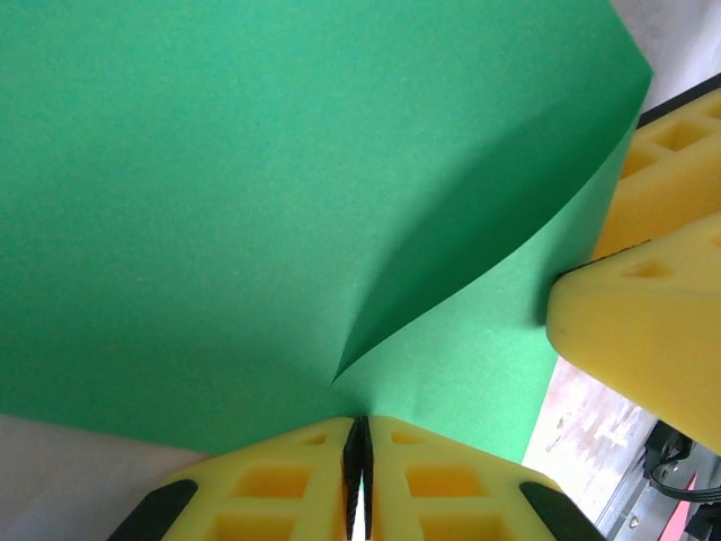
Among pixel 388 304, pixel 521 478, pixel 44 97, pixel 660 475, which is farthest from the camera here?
pixel 660 475

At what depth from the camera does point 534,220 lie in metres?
0.110

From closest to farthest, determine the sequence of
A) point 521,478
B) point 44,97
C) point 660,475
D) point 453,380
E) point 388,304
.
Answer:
point 44,97, point 521,478, point 388,304, point 453,380, point 660,475

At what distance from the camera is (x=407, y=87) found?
0.073 m

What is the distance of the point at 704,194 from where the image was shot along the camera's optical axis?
8.2 cm

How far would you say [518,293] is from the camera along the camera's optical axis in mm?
109

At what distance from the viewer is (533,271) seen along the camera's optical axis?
10.3 centimetres

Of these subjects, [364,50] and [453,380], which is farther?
[453,380]

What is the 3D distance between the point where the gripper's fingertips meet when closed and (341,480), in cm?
2.7

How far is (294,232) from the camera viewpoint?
0.224ft

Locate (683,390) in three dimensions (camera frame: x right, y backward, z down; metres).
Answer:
(0.049, -0.064, 0.017)

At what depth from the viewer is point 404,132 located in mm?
76

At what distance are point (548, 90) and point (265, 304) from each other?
0.079 meters

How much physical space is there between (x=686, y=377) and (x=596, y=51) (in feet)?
0.266

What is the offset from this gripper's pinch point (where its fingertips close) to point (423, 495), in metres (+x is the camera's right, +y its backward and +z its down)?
(0.011, 0.021, 0.002)

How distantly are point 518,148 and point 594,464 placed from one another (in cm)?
20.4

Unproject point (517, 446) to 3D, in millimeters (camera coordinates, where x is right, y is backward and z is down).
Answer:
(55, -146, 57)

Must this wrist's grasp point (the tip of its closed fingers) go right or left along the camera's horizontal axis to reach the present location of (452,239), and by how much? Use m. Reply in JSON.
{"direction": "right", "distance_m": 0.020}

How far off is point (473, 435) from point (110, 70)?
0.116 meters

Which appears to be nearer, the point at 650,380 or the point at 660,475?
the point at 650,380

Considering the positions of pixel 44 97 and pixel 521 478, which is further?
pixel 521 478

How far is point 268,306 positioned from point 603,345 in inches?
2.19

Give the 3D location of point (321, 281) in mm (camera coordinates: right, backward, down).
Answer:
(-5, -74, 1)

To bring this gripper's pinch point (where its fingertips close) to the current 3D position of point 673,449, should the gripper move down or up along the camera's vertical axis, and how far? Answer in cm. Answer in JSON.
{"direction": "down", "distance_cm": 8.9}

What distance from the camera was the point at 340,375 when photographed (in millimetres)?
83

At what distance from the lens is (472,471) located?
6.7cm
